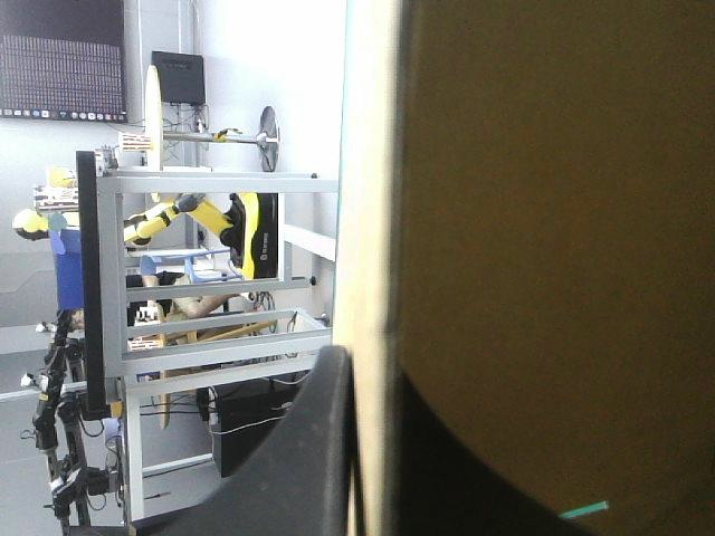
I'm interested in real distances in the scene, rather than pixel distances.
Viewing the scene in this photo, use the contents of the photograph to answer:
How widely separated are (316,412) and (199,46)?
19.549 feet

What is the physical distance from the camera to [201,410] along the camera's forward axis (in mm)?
2490

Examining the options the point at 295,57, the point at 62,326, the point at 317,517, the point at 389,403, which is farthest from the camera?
the point at 295,57

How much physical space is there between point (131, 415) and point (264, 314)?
1408 mm

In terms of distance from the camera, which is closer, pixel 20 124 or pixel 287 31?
pixel 287 31

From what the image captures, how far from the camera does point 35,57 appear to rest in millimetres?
4930

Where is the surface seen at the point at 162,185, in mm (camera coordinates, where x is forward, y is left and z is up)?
(1784, 613, 176)

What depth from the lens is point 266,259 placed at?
354.0 centimetres

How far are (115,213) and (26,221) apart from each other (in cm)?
202.0

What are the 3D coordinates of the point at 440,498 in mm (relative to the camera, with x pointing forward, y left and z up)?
(65, -10, -30)

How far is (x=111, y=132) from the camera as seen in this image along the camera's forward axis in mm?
5239

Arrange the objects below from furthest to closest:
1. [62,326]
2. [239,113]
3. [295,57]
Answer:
1. [239,113]
2. [295,57]
3. [62,326]

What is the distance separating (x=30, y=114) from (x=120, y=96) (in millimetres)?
766

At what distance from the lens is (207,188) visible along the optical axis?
189.3 cm

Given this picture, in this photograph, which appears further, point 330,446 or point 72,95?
point 72,95

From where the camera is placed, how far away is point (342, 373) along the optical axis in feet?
0.334

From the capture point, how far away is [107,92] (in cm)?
521.7

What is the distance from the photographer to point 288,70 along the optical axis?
322.9 cm

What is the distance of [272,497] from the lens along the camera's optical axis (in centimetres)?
6.6

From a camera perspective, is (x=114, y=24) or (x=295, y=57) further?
(x=114, y=24)

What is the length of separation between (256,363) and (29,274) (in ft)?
10.125

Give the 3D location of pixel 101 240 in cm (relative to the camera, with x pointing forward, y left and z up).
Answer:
(166.9, 75.6, 0.0)

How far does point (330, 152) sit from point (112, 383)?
141.1 centimetres
